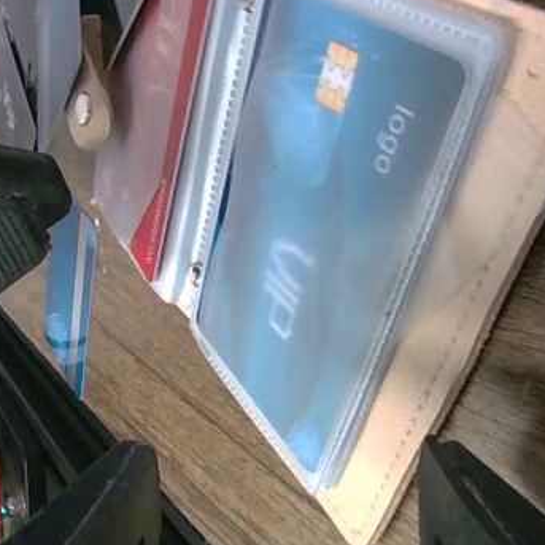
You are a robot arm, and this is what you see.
Where does the blue credit card at 347,134 sit relative to the end effector, in its frame, along all three axes? right 0.4 in, up 1.7 in and forward 1.5 in
